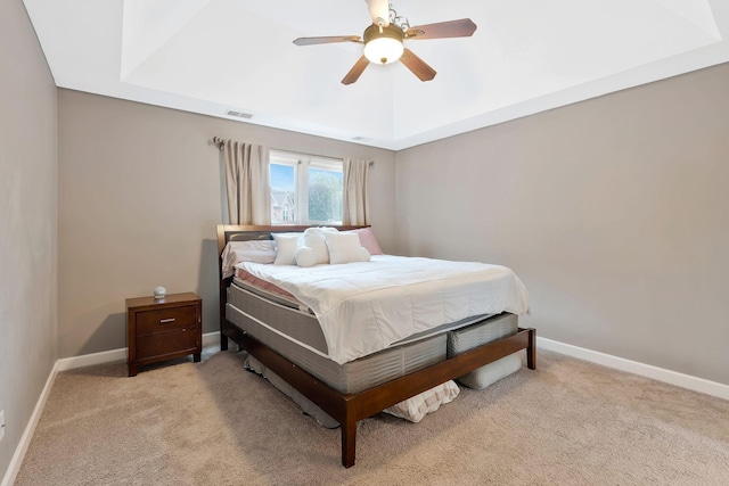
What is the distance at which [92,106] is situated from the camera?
305 centimetres

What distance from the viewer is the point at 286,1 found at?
2.76 m

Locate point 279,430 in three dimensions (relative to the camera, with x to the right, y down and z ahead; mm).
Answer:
(-509, 1127, 2049)

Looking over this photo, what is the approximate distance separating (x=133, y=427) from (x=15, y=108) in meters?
1.89

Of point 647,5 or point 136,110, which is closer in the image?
point 647,5

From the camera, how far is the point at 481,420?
85.0 inches

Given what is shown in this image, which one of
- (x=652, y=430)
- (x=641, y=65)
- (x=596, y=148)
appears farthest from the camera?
(x=596, y=148)

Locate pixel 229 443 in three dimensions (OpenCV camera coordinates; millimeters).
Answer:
(-763, 1133, 1931)

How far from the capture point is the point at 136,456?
1.81 meters

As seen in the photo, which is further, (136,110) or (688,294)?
(136,110)

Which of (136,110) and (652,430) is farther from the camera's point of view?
(136,110)

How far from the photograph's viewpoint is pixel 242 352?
339 cm

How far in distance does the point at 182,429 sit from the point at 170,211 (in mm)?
2160

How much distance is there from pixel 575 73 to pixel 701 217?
1.48 m

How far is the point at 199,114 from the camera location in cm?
358

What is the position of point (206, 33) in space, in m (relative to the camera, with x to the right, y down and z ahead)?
(-1.34, -1.78, 2.90)

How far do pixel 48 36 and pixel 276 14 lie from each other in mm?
1606

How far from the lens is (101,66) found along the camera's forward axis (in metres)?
2.61

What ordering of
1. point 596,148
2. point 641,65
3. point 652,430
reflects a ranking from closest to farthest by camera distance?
point 652,430 < point 641,65 < point 596,148

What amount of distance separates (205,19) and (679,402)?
4.64m

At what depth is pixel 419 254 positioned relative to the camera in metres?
4.90

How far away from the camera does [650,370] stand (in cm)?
282

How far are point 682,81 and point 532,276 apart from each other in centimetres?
201
